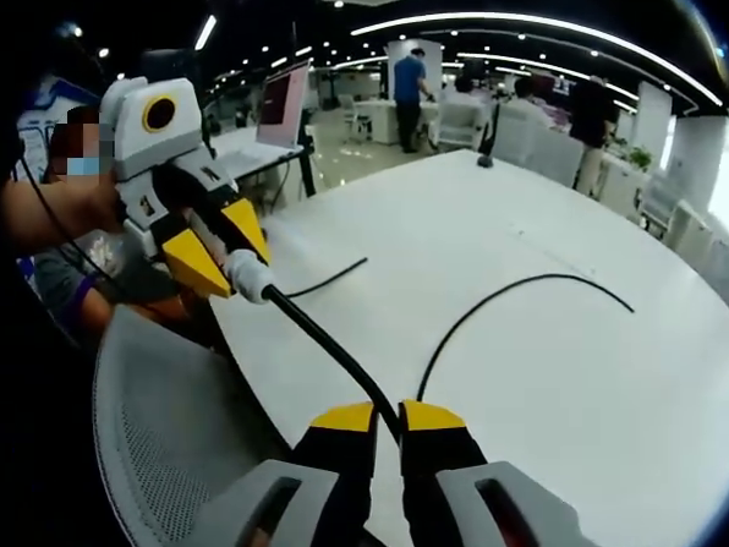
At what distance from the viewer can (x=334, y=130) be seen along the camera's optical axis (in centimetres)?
455.3

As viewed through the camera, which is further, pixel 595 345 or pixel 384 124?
pixel 384 124

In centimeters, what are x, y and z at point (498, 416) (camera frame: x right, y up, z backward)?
(15.6, -17.0, -24.2)

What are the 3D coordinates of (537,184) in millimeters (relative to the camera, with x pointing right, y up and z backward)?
(665, 351, -797)

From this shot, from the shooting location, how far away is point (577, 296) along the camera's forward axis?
368 mm

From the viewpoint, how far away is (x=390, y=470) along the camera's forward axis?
212 mm

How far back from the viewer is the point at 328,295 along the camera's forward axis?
0.415 m

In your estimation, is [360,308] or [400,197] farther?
[400,197]

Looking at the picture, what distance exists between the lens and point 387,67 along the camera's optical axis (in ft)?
14.645

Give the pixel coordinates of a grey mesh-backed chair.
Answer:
[173, 452]

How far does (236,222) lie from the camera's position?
0.141m

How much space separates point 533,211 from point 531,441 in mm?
632

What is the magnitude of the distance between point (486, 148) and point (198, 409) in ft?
9.526

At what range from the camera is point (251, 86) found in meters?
4.165

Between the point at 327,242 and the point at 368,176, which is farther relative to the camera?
the point at 368,176

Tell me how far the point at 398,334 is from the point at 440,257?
196 mm

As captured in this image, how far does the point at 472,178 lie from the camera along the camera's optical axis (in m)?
0.803

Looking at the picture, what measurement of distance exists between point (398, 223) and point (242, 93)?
5.886 metres
